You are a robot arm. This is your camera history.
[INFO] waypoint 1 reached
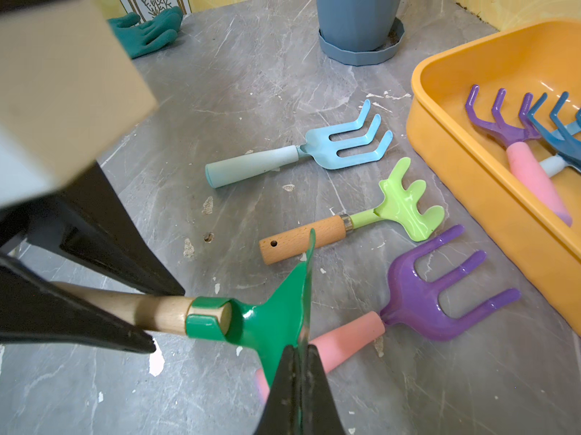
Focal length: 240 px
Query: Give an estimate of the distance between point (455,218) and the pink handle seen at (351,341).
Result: I get 0.166 m.
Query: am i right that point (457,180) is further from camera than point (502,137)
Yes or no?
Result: no
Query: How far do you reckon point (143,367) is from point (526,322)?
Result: Close to 0.320 m.
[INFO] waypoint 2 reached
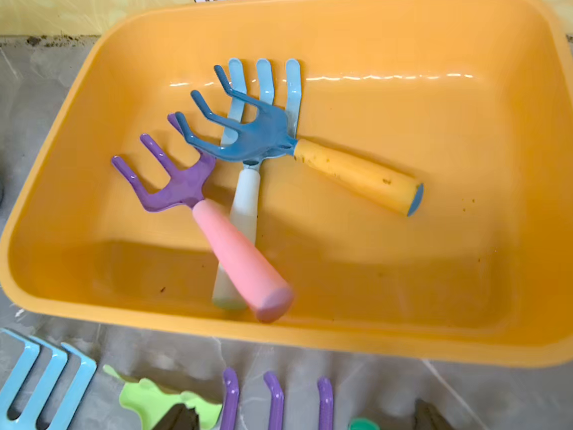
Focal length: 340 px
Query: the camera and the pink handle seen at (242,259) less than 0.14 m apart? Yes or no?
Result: no
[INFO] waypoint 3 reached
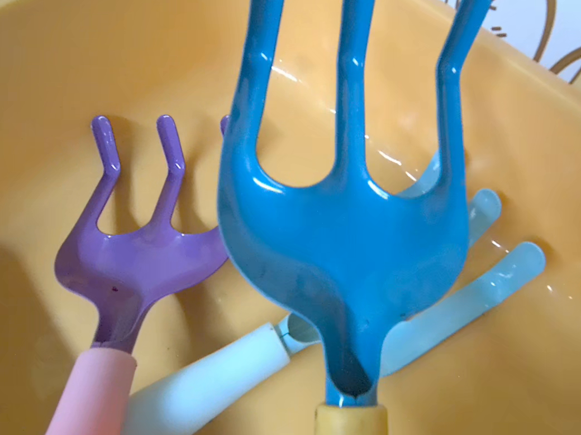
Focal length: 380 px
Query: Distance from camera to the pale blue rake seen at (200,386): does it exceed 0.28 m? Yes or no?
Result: no
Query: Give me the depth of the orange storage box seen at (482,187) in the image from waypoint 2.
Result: Its depth is about 0.256 m.
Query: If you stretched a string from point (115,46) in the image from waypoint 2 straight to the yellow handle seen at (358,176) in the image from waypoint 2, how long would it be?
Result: Estimated: 0.232 m.
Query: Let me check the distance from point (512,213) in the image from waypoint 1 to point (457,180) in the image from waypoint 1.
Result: Looks like 0.052 m.
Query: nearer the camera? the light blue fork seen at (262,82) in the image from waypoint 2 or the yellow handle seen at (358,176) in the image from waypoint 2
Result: The yellow handle sits closer.
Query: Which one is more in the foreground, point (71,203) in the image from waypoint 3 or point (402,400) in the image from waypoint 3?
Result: The closer one is point (402,400) in the image from waypoint 3.
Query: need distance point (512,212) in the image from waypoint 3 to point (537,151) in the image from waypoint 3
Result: It's about 0.030 m.
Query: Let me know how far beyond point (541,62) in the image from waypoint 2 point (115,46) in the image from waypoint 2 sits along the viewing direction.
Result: Looks like 0.070 m.
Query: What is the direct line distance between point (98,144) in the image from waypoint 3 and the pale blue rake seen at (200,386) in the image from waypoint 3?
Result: ~0.123 m
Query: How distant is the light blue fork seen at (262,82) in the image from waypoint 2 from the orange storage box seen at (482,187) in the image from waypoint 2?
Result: It comes to 0.203 m.
